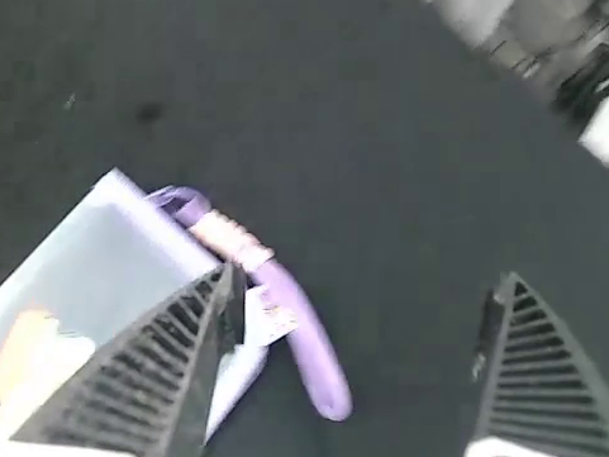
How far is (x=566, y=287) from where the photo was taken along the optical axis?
39.0 cm

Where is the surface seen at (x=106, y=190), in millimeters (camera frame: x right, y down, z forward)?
(-109, -21, 315)

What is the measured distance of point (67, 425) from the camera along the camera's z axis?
8.5 centimetres

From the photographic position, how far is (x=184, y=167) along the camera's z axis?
33.2 cm

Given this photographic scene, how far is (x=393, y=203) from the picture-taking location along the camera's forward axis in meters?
0.368

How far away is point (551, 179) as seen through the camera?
0.409m

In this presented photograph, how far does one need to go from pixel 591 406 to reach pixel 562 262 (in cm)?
33.0

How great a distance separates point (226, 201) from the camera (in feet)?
1.101

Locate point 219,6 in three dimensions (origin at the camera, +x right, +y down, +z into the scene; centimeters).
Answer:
(-5.5, -14.3, 36.3)

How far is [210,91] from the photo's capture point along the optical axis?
34.8 centimetres

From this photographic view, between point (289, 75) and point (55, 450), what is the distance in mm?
317

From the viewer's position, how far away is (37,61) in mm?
320

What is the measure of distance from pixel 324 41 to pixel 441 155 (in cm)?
11.0

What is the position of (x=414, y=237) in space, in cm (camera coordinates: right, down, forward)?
(7.0, 0.6, 36.7)

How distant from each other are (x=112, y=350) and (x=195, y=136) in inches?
9.93

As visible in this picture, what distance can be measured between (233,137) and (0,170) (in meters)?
0.129

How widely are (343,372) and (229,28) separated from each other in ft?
0.734

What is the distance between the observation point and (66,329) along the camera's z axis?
295 mm
